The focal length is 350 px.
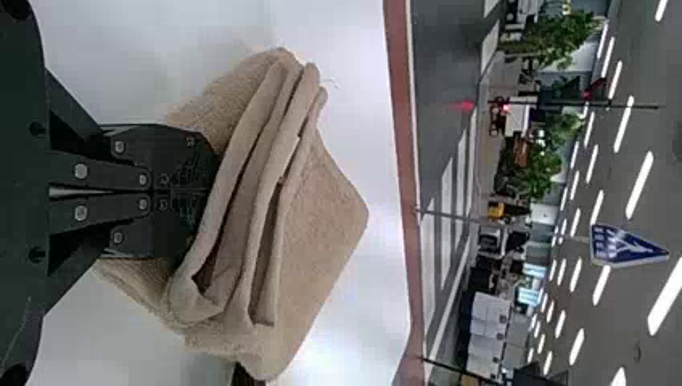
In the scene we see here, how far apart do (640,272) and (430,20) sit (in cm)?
430.8

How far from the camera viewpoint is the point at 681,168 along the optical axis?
13.764 ft

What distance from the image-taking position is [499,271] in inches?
320.86

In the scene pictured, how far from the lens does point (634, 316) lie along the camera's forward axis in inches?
176.13

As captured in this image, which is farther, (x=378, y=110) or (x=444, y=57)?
(x=444, y=57)

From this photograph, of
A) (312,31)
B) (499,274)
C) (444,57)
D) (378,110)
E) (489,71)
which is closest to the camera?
(312,31)

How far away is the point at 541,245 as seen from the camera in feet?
28.042

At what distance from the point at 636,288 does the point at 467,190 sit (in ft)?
8.947

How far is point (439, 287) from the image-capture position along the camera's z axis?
5397 mm

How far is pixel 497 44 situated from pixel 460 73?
346.8 cm

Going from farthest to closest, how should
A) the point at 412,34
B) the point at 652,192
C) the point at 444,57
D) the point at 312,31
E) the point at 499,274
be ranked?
the point at 499,274 → the point at 652,192 → the point at 444,57 → the point at 412,34 → the point at 312,31

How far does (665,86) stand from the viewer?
5.119 meters

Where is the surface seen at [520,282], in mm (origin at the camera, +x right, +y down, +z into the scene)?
(4352, 2208, 8417)

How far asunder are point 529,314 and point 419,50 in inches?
299.57

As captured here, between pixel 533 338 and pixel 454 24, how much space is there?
7365 mm

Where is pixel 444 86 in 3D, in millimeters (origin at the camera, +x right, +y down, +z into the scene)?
(1209, -1233, 4061)

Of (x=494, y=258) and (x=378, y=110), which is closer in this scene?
(x=378, y=110)

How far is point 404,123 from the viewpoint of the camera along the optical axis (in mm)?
3087

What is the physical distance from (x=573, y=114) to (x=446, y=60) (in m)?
7.647

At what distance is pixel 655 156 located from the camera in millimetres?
4950

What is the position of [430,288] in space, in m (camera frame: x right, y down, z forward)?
(1.238, 1.353, 4.838)

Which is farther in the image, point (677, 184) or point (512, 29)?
point (512, 29)

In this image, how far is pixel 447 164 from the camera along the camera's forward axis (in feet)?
15.577
